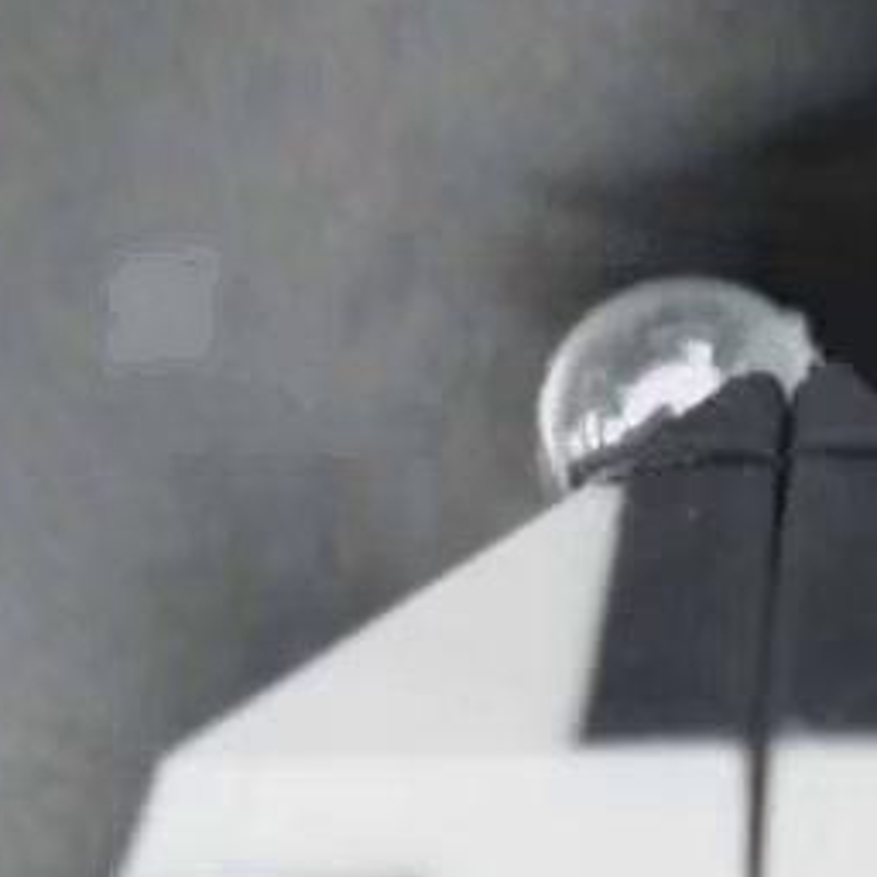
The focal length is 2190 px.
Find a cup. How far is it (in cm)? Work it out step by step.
Pixel: (652, 357)
Opposite edges: (534, 416), (783, 308)
Apparent span = √((783 - 534)² + (416 - 308)²) = 271 px
Physical span ≈ 4.7 cm
Distance = focal length · physical span / apparent span = 2190 · 4.7 / 271 = 38.0 cm
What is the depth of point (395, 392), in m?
0.383
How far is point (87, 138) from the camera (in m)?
0.410
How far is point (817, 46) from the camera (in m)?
0.413
